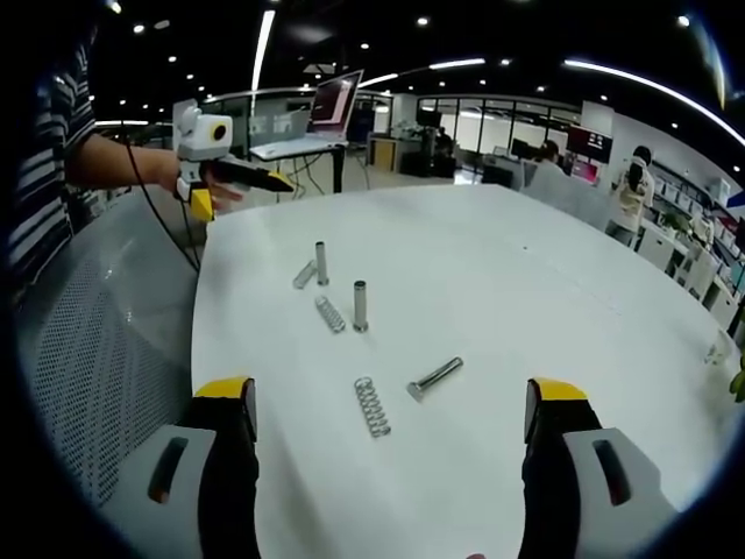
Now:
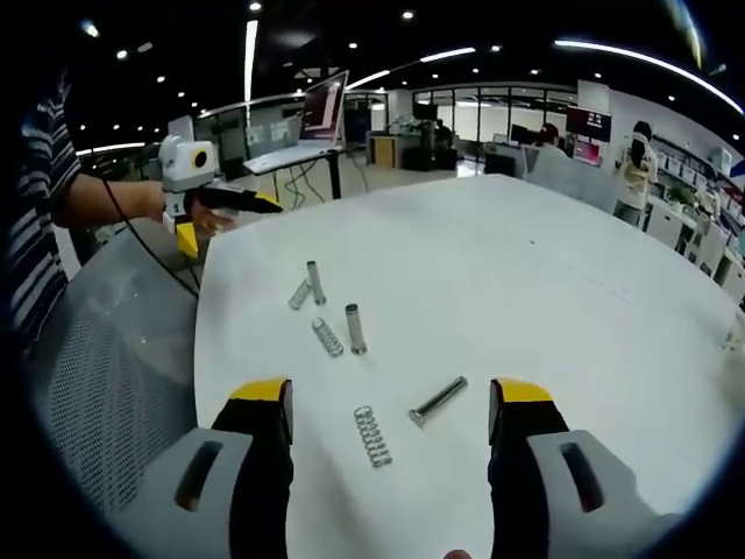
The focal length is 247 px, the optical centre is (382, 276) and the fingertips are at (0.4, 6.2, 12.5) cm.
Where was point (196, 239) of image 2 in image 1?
[211, 209]
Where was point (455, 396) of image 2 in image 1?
[451, 374]
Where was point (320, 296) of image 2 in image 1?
[324, 277]
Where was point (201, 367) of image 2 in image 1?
[199, 341]
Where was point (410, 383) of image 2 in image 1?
[409, 360]
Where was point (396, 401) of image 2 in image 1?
[395, 375]
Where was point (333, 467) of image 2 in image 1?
[333, 434]
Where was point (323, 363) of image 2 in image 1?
[324, 338]
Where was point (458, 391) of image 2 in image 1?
[453, 370]
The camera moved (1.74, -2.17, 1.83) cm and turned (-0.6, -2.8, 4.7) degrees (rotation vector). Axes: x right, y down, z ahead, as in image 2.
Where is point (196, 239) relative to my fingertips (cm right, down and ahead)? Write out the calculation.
Match in image 1: (211, 209)
Lens distortion: too large to triangulate
Depth by eye ≈ 22.0 cm
Right of the camera ≈ -21.2 cm
Down from the camera ≈ -4.2 cm
Offset = (right, down, depth) − fingertips = (-21.2, -4.2, 22.0) − (0.4, 6.2, 12.5) = (-21.6, -10.4, 9.5) cm
Would closing now pinch that exact spot? no
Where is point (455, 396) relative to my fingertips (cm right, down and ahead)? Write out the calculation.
Match in image 1: (451, 374)
Lens distortion: too large to triangulate
Depth by eye ≈ 19.3 cm
Right of the camera ≈ 6.5 cm
Down from the camera ≈ 10.6 cm
Offset = (right, down, depth) − fingertips = (6.5, 10.6, 19.3) − (0.4, 6.2, 12.5) = (6.1, 4.4, 6.8) cm
Would closing now pinch that exact spot? no
